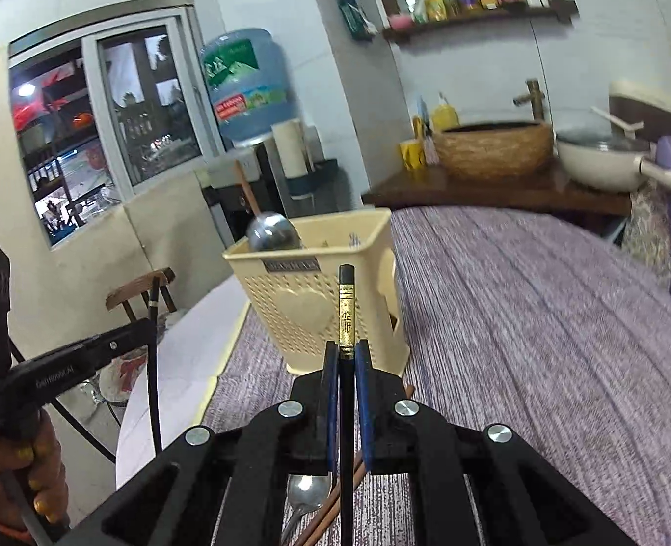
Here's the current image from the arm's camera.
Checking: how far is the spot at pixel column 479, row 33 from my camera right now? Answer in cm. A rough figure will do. 74
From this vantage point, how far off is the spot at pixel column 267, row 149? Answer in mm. 823
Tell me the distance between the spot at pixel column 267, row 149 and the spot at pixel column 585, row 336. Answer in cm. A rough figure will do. 87
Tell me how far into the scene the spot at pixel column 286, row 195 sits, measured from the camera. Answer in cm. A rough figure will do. 91
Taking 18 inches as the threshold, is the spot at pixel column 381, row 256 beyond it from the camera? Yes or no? No.
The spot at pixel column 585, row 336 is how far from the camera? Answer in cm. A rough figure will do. 23
